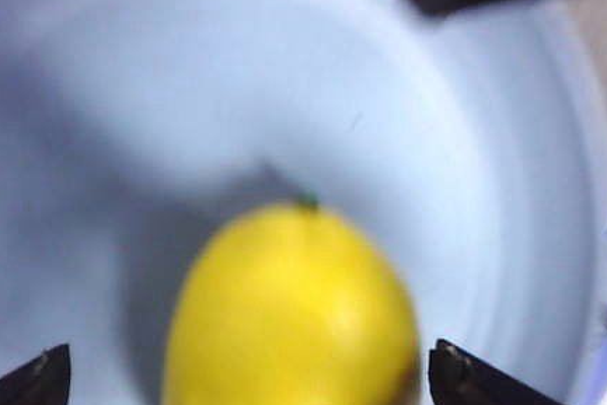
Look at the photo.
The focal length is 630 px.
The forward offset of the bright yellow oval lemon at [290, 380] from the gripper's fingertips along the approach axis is 6 mm.
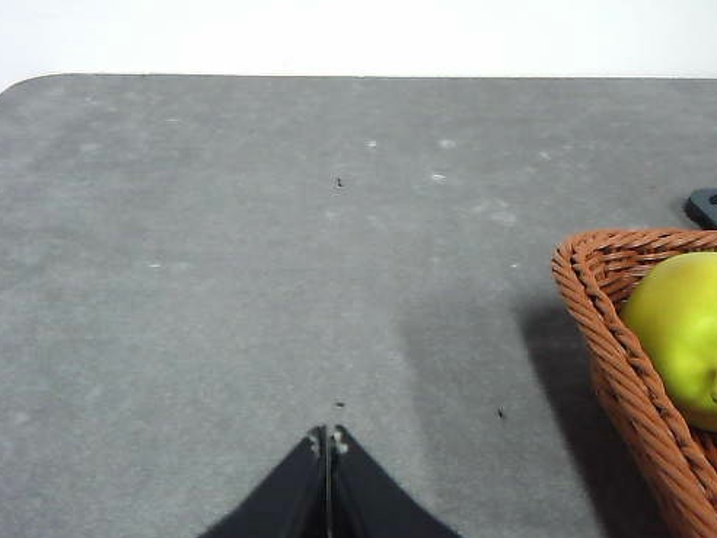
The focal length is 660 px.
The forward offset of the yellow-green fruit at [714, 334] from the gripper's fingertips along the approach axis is 105 mm.
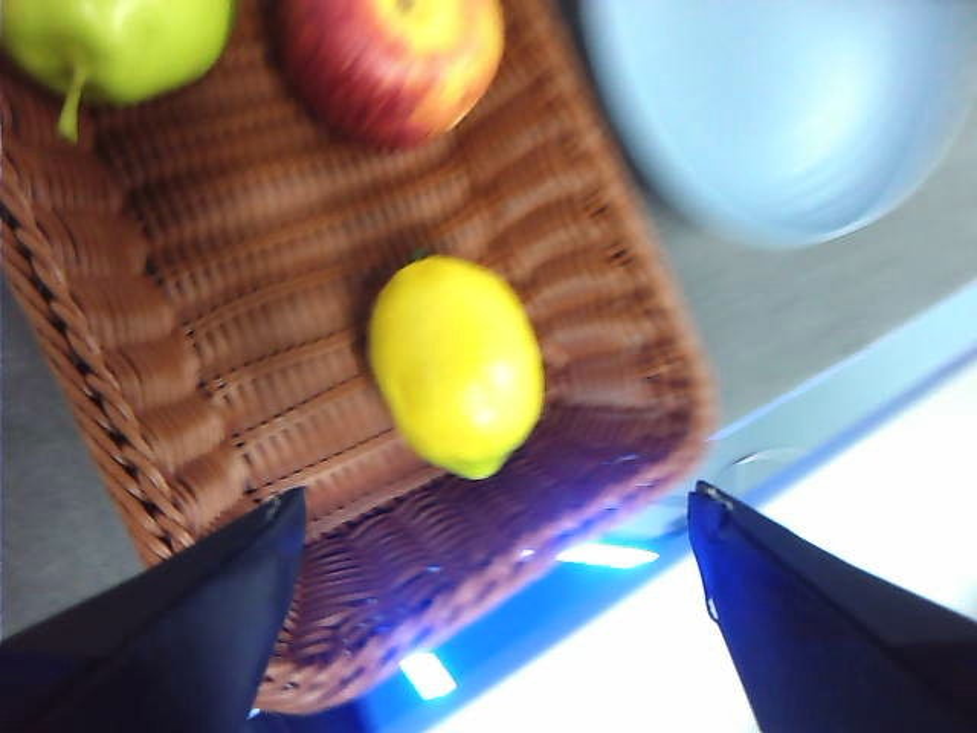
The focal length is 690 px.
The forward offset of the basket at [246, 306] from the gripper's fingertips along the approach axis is 130 mm.
